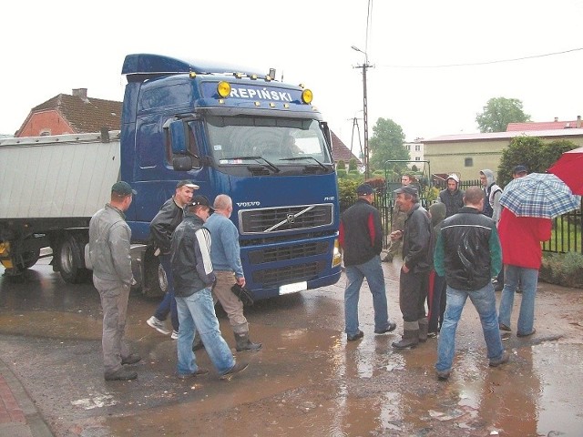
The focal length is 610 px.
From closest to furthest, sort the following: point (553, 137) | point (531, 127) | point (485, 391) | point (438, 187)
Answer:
1. point (485, 391)
2. point (438, 187)
3. point (553, 137)
4. point (531, 127)

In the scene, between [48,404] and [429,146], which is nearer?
[48,404]

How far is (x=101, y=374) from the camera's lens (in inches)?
241

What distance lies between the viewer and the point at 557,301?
27.2 feet

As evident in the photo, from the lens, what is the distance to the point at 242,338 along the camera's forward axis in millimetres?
6629

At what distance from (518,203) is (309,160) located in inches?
115

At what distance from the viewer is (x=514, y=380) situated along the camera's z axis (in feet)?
17.6

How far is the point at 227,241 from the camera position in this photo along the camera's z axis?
6.10 meters

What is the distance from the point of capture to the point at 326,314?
27.0ft

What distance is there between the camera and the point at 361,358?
6.20 meters

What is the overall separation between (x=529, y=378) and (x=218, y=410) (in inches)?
108

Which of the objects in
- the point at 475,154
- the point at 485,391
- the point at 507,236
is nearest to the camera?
the point at 485,391

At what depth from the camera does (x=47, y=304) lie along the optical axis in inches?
388

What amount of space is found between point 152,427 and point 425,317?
3.30 meters

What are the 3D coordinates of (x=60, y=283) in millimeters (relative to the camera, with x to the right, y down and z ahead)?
(-4509, 1272, 11875)

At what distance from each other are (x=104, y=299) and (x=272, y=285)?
2.65m

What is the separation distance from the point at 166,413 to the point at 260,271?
9.92 feet

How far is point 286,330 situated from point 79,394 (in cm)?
273

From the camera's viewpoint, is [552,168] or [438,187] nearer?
[552,168]

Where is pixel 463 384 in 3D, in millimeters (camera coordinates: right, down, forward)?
(1497, 1449, 5301)

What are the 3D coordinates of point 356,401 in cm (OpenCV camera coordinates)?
(54, 151, 503)

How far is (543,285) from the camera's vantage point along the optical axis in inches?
369

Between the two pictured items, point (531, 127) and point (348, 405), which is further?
point (531, 127)
